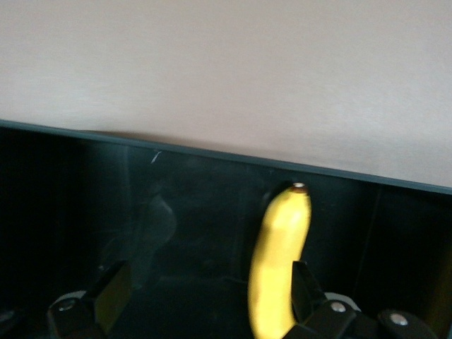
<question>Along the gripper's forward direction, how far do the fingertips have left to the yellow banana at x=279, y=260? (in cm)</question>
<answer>6.3</answer>
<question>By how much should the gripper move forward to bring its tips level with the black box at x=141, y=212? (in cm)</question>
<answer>10.0</answer>
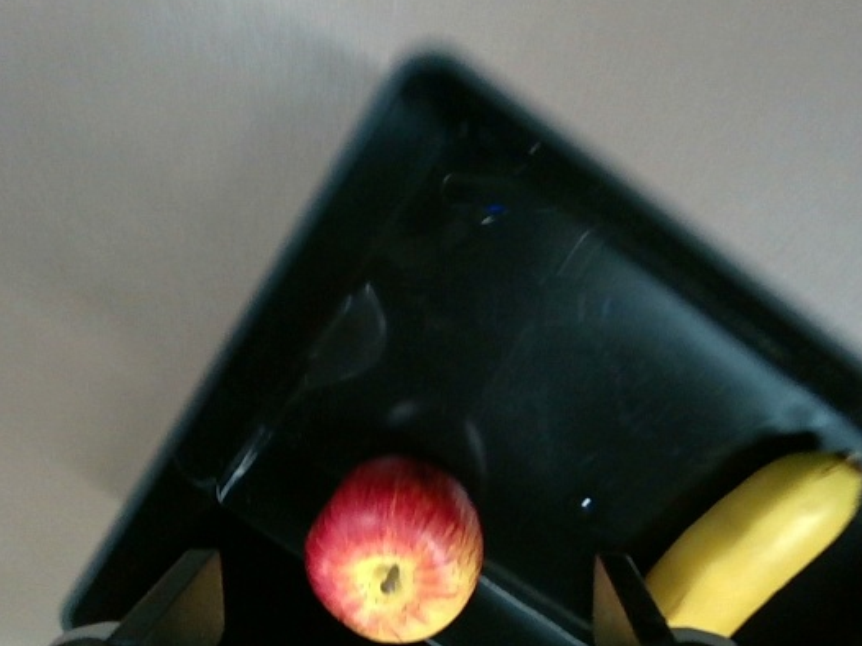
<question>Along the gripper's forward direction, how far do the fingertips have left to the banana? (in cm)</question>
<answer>9.6</answer>
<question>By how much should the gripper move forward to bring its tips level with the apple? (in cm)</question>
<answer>7.8</answer>
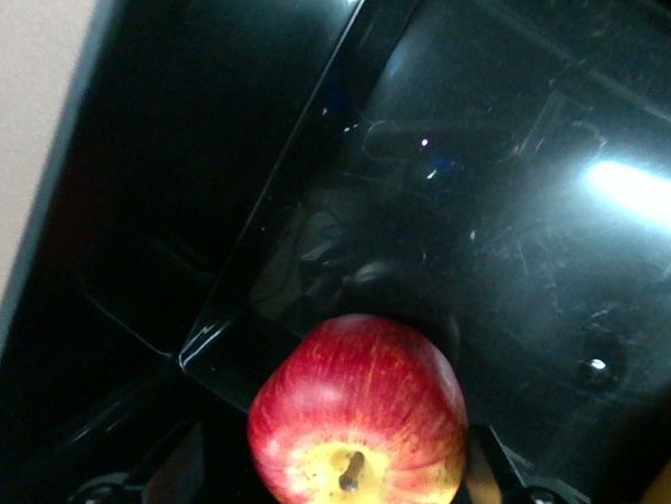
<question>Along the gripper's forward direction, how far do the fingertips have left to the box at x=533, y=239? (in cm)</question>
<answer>1.2</answer>
